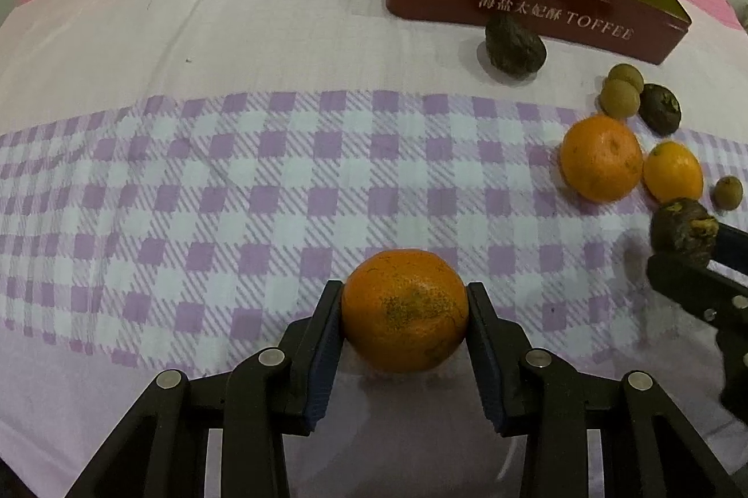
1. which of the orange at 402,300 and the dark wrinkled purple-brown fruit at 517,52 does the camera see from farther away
the dark wrinkled purple-brown fruit
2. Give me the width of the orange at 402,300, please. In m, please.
roughly 0.038 metres
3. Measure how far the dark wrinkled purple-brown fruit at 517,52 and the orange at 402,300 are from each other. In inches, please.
roughly 5.5 inches
